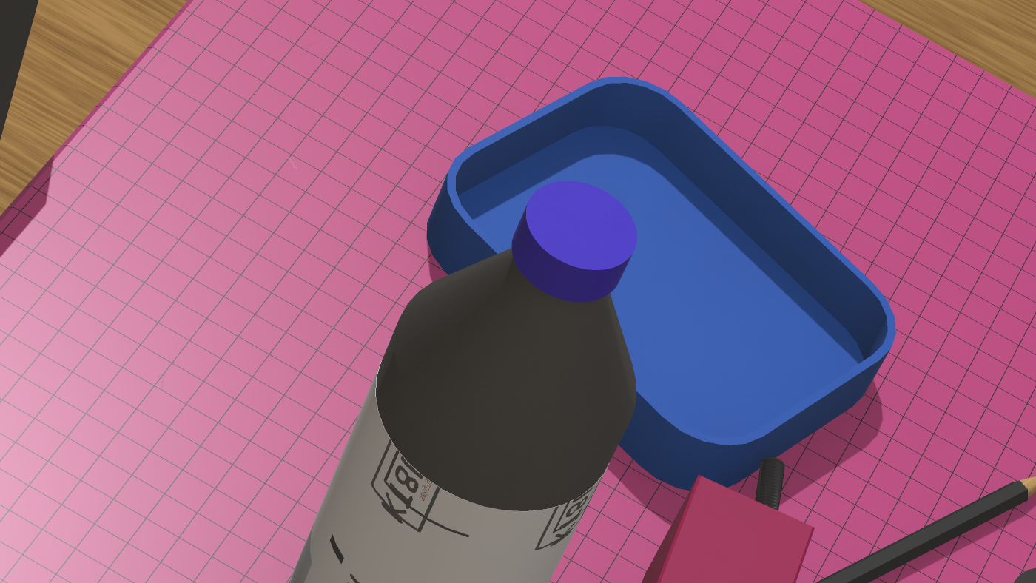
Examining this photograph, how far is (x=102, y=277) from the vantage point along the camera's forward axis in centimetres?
113.0

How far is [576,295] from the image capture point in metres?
0.93

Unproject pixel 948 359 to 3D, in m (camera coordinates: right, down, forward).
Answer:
(0.144, 0.023, 1.214)

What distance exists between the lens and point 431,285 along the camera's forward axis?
3.201ft

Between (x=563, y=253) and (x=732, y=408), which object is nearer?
(x=563, y=253)

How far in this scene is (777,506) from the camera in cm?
113.6

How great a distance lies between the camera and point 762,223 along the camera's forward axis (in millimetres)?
1212

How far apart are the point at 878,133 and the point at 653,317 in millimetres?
140

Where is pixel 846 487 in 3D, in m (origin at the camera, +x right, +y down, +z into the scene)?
(0.106, 0.063, 1.163)

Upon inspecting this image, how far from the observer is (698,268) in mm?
1203

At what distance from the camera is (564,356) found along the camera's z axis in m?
0.94

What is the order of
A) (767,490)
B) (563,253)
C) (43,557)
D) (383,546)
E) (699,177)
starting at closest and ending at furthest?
(563,253)
(383,546)
(43,557)
(767,490)
(699,177)

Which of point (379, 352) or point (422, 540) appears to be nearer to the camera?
point (422, 540)

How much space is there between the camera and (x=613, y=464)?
1.14 meters

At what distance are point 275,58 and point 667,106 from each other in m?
0.13

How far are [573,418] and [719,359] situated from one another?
23.6cm

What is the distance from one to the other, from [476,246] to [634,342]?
62 millimetres

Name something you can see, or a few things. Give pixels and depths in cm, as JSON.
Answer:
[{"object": "bottle", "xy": [489, 411], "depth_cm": 94.5}]
